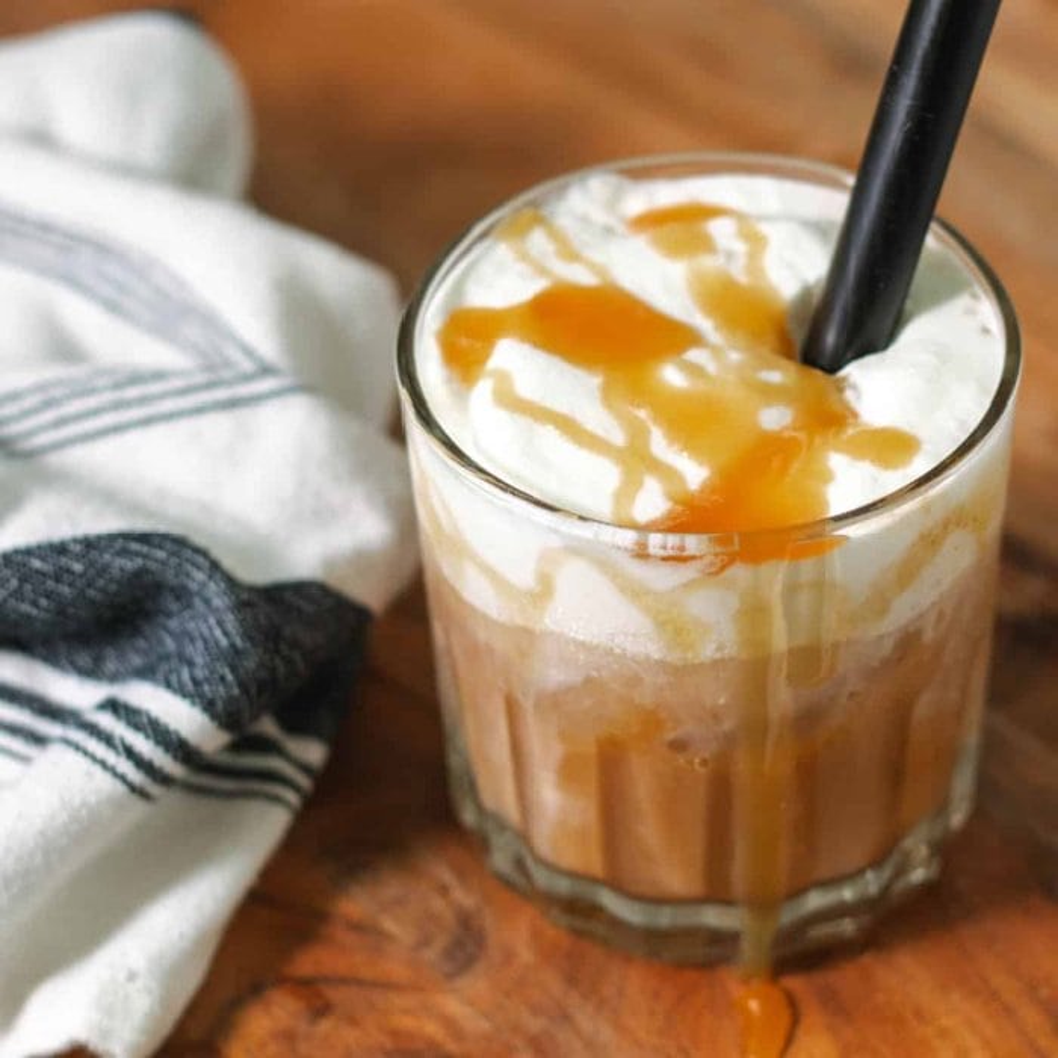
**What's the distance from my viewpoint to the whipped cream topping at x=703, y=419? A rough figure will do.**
~0.36m

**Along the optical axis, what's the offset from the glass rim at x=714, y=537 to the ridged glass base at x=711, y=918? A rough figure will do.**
~0.06m

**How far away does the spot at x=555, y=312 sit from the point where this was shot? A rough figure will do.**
~0.38m

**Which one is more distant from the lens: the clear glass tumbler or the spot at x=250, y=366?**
the spot at x=250, y=366

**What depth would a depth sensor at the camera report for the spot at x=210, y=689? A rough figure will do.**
~0.41m

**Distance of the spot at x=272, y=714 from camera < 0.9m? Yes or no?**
yes

